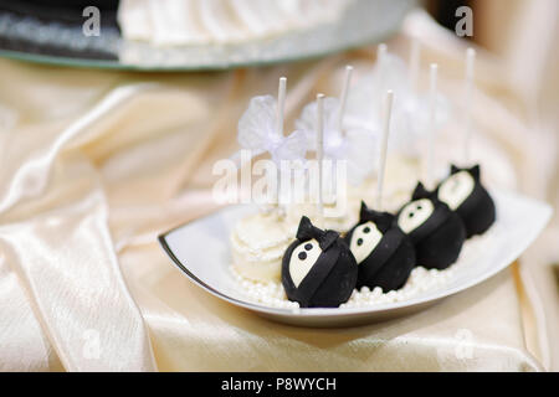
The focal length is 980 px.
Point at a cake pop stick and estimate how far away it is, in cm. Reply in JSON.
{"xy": [280, 125], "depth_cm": 53.9}
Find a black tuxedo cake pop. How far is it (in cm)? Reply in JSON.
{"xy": [318, 268], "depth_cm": 51.8}
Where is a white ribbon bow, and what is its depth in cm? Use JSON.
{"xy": [267, 132], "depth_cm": 54.6}
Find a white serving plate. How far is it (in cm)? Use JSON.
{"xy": [468, 269], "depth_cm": 57.8}
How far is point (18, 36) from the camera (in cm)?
71.3
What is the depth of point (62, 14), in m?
0.756
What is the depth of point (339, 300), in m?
0.527
